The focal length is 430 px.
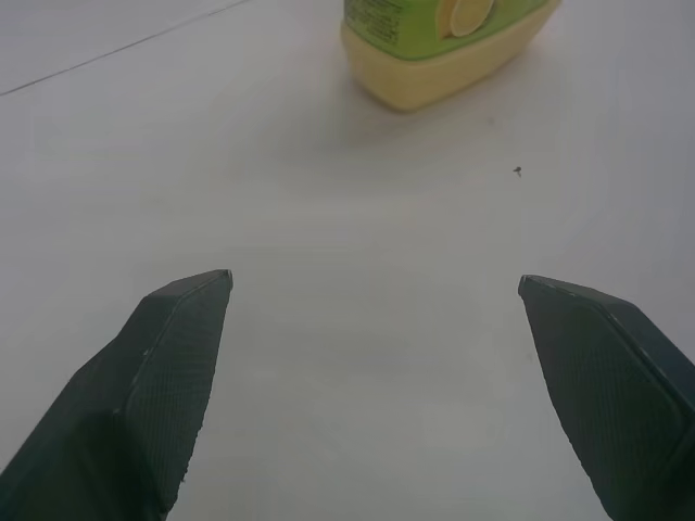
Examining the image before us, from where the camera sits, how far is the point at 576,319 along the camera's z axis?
7.8cm

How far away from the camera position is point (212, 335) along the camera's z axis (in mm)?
89

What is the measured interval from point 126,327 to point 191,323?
0.038 ft

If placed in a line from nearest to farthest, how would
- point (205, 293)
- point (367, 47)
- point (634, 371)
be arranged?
point (634, 371) < point (205, 293) < point (367, 47)

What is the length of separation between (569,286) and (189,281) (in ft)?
0.253

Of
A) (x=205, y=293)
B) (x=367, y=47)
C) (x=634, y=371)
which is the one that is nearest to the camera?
(x=634, y=371)

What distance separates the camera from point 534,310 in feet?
0.311

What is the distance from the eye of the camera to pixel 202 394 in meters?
0.082

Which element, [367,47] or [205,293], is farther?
[367,47]

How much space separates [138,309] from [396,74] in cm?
19.0

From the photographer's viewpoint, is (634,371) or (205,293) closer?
(634,371)

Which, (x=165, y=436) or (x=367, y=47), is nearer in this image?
(x=165, y=436)

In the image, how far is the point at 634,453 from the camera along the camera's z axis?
0.064 meters

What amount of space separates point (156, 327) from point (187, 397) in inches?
0.62

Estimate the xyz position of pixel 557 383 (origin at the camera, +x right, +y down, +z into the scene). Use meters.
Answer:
(0.042, 0.024, 0.085)

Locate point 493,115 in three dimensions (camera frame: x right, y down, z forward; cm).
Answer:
(8.6, -8.5, 24.8)

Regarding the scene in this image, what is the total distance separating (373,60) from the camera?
222 mm

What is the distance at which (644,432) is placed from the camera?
0.062m

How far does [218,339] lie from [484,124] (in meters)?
0.208

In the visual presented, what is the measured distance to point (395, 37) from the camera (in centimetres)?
20.3

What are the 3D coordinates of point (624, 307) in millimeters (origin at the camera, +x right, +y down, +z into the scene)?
(47, 8, 72)

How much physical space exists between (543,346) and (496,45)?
18.8 cm

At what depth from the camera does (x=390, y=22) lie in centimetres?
19.8
